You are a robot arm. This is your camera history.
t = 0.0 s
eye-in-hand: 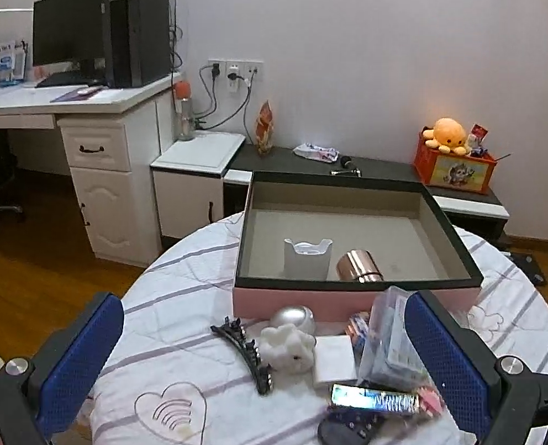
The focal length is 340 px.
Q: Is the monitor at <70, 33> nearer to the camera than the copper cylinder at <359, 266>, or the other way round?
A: The copper cylinder is nearer.
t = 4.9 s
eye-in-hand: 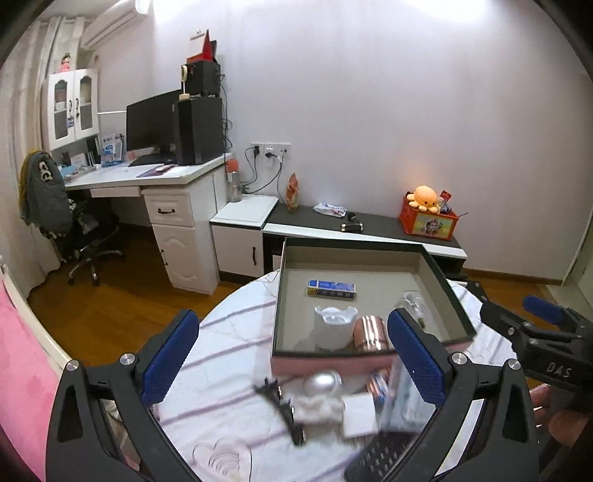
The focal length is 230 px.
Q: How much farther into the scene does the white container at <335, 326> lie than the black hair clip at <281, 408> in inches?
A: Close to 2.0in.
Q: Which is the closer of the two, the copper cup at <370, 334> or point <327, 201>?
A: The copper cup at <370, 334> is nearer.
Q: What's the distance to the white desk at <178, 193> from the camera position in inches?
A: It's 37.5in away.
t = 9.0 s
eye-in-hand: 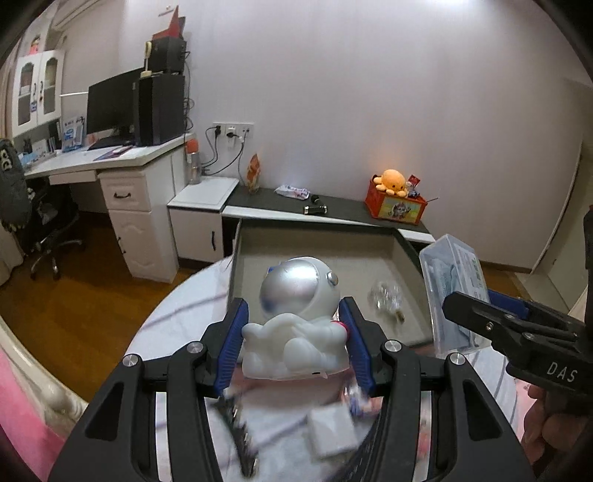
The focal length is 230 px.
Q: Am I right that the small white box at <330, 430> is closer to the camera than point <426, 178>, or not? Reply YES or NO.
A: YES.
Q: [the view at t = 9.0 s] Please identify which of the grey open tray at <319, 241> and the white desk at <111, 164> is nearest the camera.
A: The grey open tray sits closer.
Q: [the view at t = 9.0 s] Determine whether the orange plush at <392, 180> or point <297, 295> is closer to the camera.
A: Point <297, 295> is the nearer one.
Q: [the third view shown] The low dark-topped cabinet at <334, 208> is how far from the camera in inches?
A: Roughly 49.3in from the viewpoint.
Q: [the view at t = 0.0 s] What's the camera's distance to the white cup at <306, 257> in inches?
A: Close to 14.4in.
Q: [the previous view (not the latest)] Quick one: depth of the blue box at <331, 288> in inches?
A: Looks like 14.3in.
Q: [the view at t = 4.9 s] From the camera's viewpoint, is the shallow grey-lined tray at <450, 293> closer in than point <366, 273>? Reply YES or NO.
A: YES.
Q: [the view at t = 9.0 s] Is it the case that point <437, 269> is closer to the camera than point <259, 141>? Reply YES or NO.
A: YES.
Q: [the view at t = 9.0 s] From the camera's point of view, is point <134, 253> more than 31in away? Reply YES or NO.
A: YES.
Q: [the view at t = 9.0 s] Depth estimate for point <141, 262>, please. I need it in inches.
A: 42.6in.
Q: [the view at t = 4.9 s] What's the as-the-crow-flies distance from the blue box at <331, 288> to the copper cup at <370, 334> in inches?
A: 4.6in
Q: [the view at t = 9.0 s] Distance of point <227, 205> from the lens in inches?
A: Depth: 44.9in.
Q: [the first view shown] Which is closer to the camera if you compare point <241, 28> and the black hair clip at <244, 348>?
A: That's the black hair clip at <244, 348>.
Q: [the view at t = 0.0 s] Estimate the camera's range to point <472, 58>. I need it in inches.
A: Depth: 46.8in.
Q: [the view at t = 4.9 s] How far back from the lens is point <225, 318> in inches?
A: About 12.7in.
